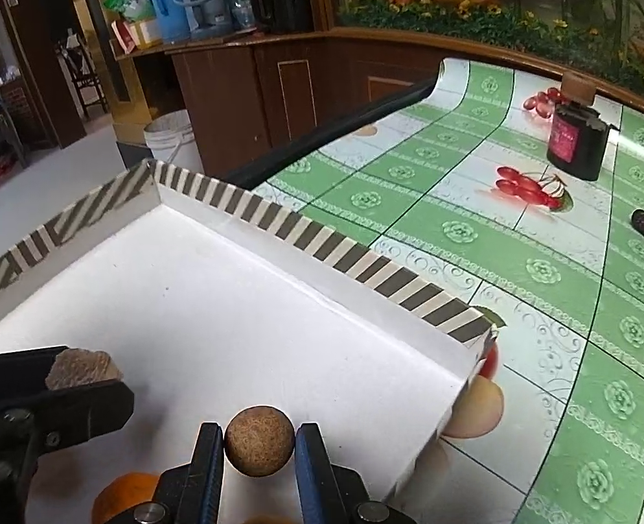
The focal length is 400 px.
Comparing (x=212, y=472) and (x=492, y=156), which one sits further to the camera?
(x=492, y=156)

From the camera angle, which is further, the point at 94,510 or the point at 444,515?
the point at 444,515

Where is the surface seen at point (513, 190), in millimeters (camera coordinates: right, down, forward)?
(152, -61, 289)

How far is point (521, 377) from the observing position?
0.16 m

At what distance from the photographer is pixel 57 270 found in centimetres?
20.9

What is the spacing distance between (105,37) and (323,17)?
3.869 ft

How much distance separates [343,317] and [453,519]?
0.335ft

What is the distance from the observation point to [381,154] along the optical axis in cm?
33.6

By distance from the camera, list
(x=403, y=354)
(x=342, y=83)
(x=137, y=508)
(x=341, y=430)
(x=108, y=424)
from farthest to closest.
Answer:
(x=342, y=83), (x=403, y=354), (x=341, y=430), (x=108, y=424), (x=137, y=508)

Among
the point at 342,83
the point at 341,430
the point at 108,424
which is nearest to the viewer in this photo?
the point at 108,424

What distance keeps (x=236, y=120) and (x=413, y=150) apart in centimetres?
122.0

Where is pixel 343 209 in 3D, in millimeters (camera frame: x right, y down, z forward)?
(15, -35, 270)

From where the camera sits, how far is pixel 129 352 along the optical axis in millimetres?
170

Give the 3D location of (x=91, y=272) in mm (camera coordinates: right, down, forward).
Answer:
(-138, 2, 212)

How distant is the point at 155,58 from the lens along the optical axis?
5.360 ft

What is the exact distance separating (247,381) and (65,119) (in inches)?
149.03

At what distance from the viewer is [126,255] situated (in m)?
0.22

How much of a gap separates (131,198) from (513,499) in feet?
0.87

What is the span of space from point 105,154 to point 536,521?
3.08 metres

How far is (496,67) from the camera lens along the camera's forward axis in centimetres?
41.8

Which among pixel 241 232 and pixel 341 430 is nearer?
pixel 341 430

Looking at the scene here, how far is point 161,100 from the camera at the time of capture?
178.7 cm

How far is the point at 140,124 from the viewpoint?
1.88 meters
